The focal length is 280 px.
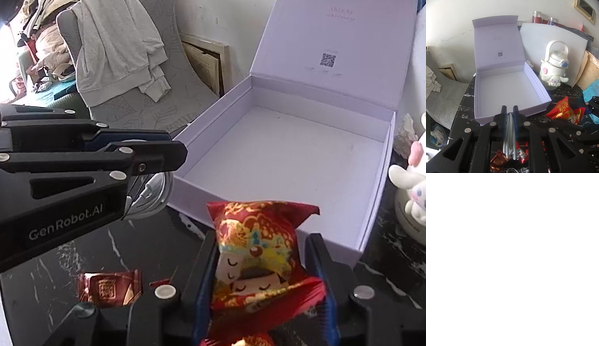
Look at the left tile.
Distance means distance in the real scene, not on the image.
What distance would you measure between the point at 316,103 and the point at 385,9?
0.186 metres

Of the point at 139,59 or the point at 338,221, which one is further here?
the point at 139,59

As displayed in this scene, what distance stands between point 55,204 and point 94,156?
0.129 ft

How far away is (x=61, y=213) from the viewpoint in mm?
81

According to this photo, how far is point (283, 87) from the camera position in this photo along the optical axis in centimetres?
38.1

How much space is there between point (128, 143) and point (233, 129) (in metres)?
0.274

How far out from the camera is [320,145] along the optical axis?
0.349 meters

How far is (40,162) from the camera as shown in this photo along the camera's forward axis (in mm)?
94

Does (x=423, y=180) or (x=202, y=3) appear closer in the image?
(x=423, y=180)

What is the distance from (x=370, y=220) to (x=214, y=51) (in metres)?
0.933

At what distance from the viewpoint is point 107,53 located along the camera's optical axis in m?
0.819

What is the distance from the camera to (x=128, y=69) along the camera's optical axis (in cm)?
87.1

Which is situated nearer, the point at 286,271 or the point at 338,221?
the point at 286,271

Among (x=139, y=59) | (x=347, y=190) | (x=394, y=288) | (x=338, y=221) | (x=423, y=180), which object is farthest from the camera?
(x=139, y=59)

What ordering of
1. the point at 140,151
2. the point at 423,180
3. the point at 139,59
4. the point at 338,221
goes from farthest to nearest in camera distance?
the point at 139,59 → the point at 338,221 → the point at 423,180 → the point at 140,151

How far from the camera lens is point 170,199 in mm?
310

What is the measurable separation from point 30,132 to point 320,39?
375 mm

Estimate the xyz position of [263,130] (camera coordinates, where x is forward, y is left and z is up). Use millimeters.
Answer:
(388, -72, 62)

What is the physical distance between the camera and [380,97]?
302 millimetres

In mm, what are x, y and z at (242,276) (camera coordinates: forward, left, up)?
(97, -10, -38)

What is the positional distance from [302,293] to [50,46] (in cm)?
229.2

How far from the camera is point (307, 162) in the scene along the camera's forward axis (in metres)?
0.330

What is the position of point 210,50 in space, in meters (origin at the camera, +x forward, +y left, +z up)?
(0.999, 0.024, 0.473)
